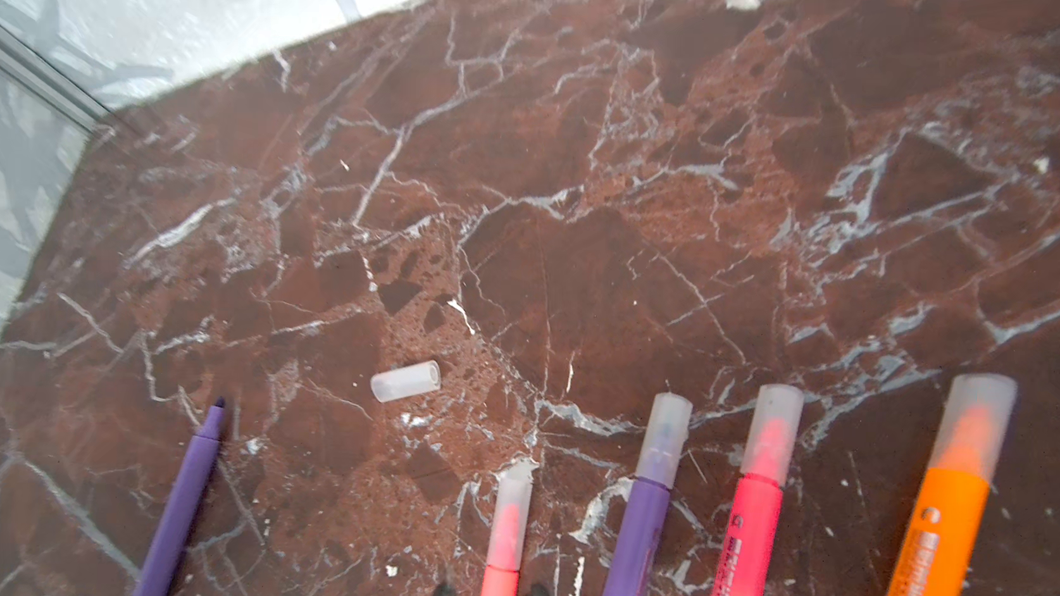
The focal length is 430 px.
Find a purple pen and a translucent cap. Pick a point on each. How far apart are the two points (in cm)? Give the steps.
Purple pen: at (166, 550), depth ≈ 25.5 cm
Translucent cap: at (979, 402), depth ≈ 15.1 cm
Difference across the image ≈ 37.7 cm
Depth difference = 25.5 - 15.1 = 10.4 cm
Straight-line distance = √(difference across the image² + depth difference²) = √(37.7² + 10.4²) = 39.1 cm
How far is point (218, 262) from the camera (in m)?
0.34
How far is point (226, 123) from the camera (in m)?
0.41
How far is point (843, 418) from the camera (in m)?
0.17
